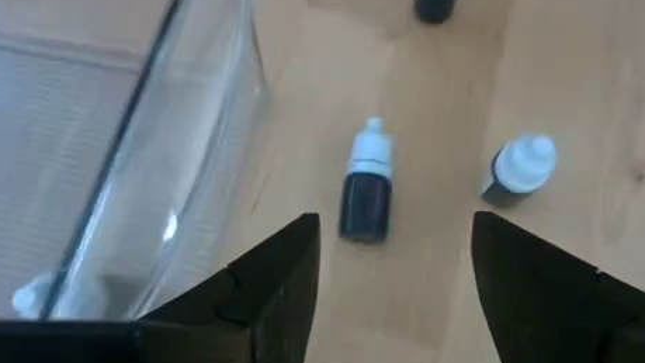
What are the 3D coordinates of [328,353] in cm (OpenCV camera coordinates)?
(0.2, 6.3, 16.9)

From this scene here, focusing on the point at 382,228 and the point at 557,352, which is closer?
the point at 557,352

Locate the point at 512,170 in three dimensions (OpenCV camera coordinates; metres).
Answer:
(0.066, -0.004, 0.153)

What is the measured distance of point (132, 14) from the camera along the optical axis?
22.4 centimetres

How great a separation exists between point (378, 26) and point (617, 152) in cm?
11.8

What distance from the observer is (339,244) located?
0.180 metres

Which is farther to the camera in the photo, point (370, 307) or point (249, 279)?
point (370, 307)

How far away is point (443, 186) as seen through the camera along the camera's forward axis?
0.183 m

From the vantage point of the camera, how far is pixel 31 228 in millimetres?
196

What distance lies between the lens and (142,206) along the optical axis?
0.634ft

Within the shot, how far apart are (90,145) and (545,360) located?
0.195 meters

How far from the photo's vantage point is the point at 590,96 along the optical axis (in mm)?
188

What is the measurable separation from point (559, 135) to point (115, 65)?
7.95 inches

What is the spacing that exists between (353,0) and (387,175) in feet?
0.310

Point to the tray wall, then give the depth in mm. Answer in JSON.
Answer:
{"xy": [190, 83], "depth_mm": 209}

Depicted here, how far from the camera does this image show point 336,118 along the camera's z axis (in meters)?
0.197

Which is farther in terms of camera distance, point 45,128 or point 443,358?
point 45,128

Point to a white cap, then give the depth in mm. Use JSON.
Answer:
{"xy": [371, 152], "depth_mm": 174}

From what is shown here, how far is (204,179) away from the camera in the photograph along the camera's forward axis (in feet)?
0.637
